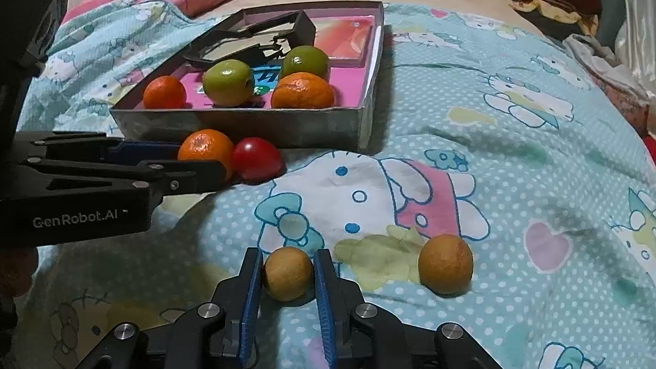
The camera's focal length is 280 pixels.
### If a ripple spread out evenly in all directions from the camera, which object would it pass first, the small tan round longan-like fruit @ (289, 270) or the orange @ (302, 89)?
the small tan round longan-like fruit

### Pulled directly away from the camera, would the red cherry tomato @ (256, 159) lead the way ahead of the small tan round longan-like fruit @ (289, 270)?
yes

